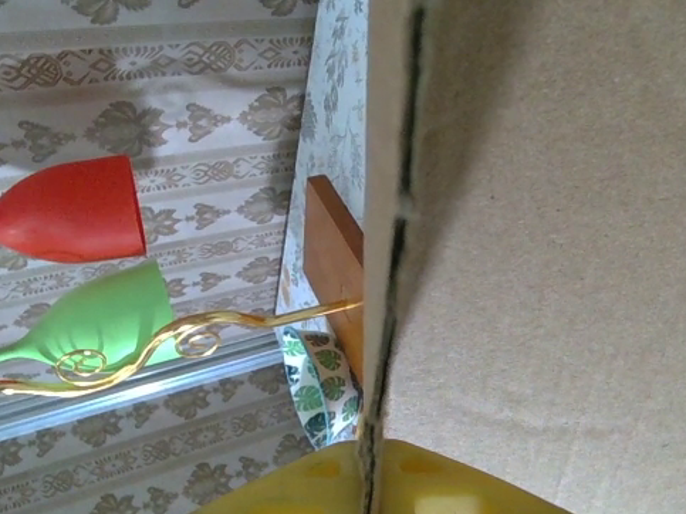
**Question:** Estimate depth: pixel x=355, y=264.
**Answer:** 17.2 inches

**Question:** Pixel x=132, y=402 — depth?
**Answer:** 34.5 inches

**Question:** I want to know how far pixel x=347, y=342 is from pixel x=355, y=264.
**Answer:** 3.6 inches

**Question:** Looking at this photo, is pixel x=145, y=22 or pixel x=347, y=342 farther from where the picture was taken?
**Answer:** pixel x=347, y=342

